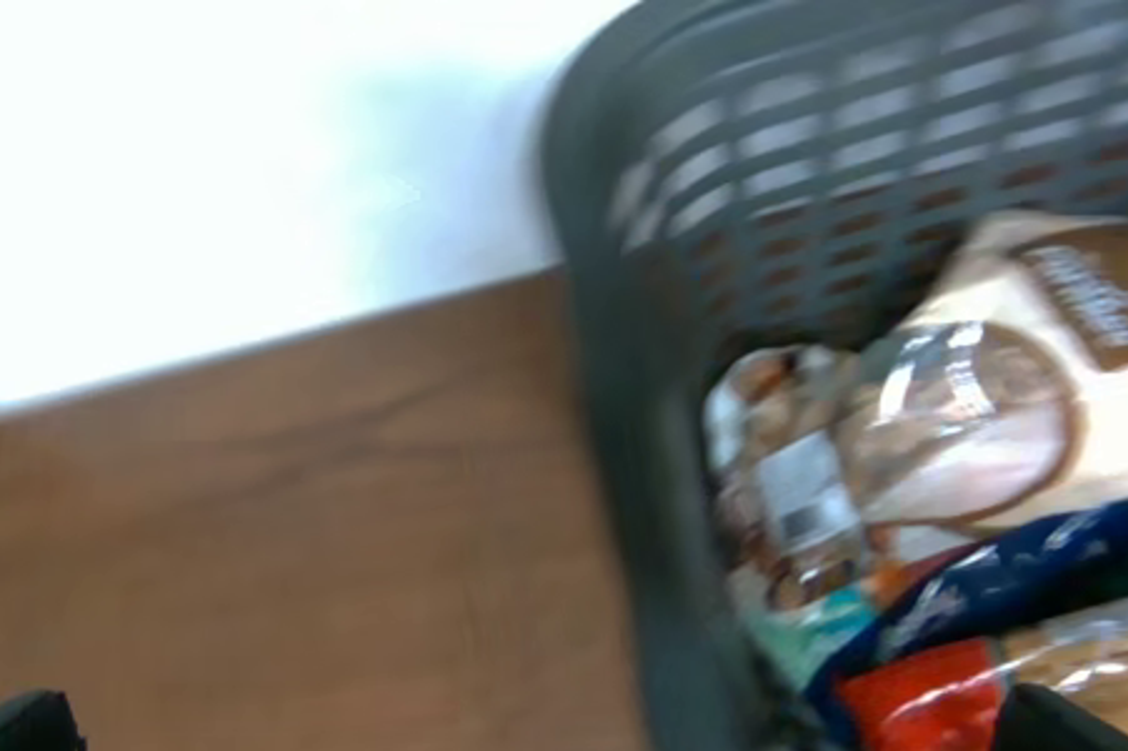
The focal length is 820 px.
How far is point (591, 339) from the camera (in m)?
0.246
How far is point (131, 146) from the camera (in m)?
0.457
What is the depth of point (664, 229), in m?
0.329
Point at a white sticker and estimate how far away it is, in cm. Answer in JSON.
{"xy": [814, 514], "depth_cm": 37.1}
